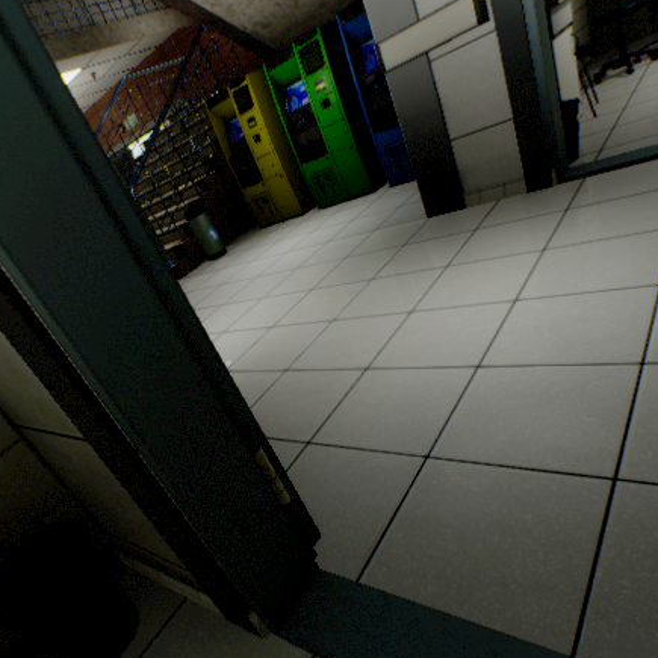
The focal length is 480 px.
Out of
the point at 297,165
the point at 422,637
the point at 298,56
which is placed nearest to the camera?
the point at 422,637

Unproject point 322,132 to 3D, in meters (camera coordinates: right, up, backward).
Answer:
(-0.10, 2.03, -5.43)

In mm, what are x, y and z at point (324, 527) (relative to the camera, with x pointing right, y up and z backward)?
(-17, -617, -1439)

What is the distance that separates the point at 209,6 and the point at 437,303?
4.79m

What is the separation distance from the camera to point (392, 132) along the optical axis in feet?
16.7

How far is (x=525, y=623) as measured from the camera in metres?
1.00

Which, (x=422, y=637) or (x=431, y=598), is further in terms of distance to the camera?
(x=431, y=598)

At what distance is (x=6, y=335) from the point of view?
88 cm

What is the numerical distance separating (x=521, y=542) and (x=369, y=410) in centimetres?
82

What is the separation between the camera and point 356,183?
5.59 m

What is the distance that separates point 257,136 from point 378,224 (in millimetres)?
2417

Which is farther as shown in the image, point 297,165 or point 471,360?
point 297,165

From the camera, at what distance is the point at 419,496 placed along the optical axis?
142cm

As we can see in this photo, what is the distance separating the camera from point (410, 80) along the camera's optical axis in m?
3.47

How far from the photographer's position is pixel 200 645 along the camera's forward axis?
1.20 meters

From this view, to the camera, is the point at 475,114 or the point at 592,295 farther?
the point at 475,114

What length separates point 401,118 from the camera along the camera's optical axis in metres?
3.62

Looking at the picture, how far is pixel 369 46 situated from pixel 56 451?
4.84 meters

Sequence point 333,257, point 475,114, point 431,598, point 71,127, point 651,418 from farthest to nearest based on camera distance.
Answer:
point 333,257
point 475,114
point 651,418
point 431,598
point 71,127

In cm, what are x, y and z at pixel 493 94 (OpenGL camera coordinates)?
(98, 140, -331)

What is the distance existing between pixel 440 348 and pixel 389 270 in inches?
47.3

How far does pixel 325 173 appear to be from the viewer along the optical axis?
5681 millimetres

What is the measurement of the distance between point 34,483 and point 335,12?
6005 millimetres
